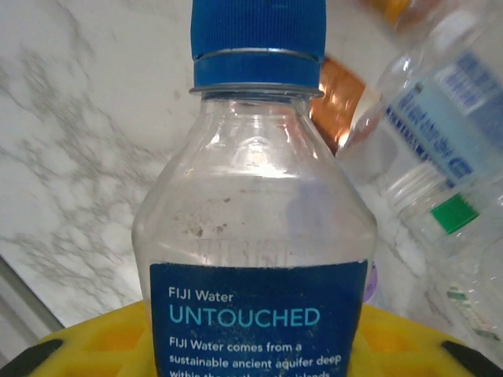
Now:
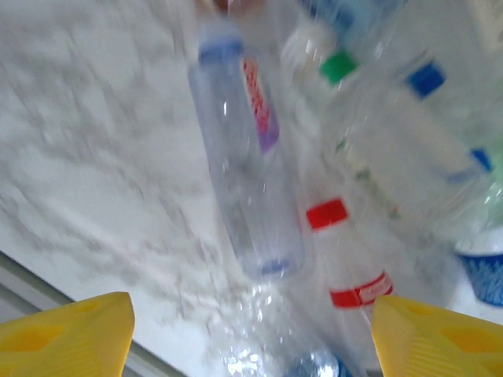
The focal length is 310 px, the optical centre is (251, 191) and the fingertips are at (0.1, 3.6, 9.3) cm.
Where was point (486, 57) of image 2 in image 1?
out of view
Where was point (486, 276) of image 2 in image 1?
out of view
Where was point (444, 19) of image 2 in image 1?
out of view
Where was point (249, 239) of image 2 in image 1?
out of view
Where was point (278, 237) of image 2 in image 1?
out of view
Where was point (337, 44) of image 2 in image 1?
[452, 188]
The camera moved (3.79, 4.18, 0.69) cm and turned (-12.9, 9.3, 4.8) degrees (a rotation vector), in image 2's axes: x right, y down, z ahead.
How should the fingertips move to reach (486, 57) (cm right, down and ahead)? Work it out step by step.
Same point in image 1: out of view, so can't triangulate
Estimated depth ≈ 20.0 cm
Right of the camera ≈ 15.4 cm
Down from the camera ≈ -8.7 cm
From the fingertips = (right, down, depth) − fingertips = (15.4, -8.7, 20.0) − (0.1, 3.6, 9.3) = (15.3, -12.3, 10.7) cm
Between the fingers? no
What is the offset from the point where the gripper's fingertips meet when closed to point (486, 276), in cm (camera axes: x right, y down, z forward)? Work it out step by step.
Same point in image 1: out of view, so can't triangulate
Estimated depth ≈ 22.1 cm
Right of the camera ≈ 17.0 cm
Down from the camera ≈ 6.2 cm
From the fingertips = (right, down, depth) − fingertips = (17.0, 6.2, 22.1) − (0.1, 3.6, 9.3) = (16.9, 2.6, 12.8) cm
Between the fingers? no
